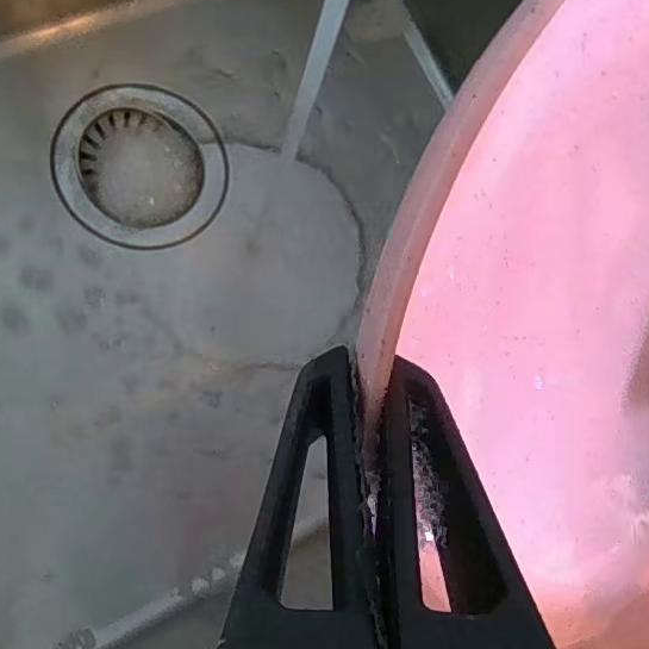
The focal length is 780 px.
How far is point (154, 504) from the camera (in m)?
0.484
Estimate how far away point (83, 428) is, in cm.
48.2
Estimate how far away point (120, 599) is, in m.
0.468
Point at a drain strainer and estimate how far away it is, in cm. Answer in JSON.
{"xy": [138, 153], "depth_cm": 52.2}
